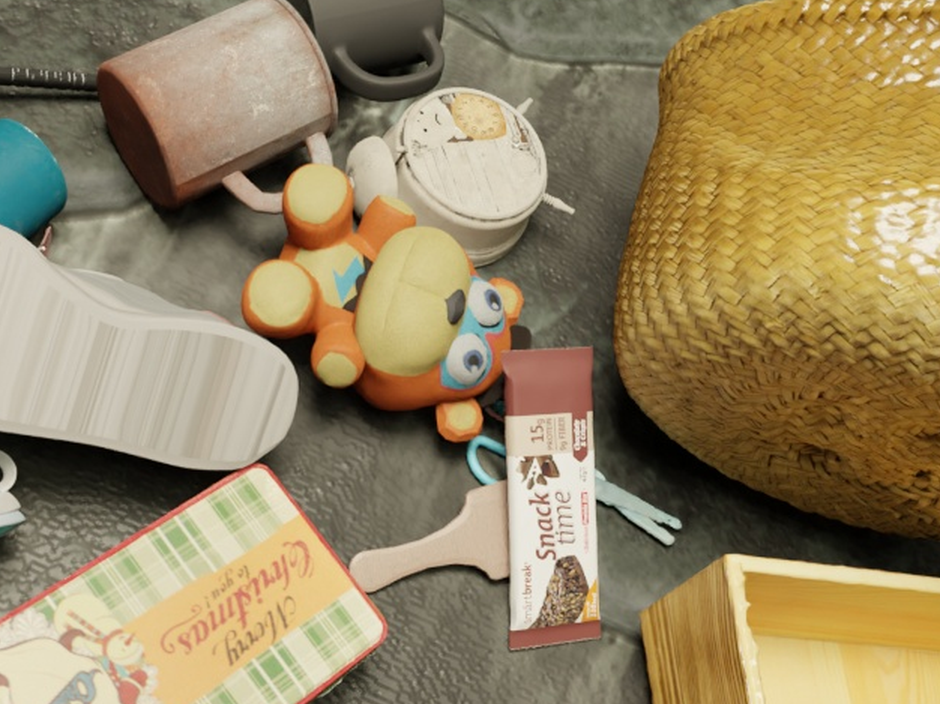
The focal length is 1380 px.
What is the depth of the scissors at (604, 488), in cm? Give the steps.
Opposite edges: (466, 454), (681, 525)
Real span across the view ~ 12.7 cm
Span in the image = sqrt((681 - 466)**2 + (525 - 454)**2) = 226 px
Depth = focal length * real span / span in the image = 1380 * 12.7 / 226 = 77.5 cm
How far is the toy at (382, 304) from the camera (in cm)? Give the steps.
Opposite edges: (256, 265), (500, 377)
Real span across the view ~ 14.5 cm
Span in the image = sqrt((500 - 256)**2 + (377 - 265)**2) = 268 px
Depth = focal length * real span / span in the image = 1380 * 14.5 / 268 = 74.7 cm
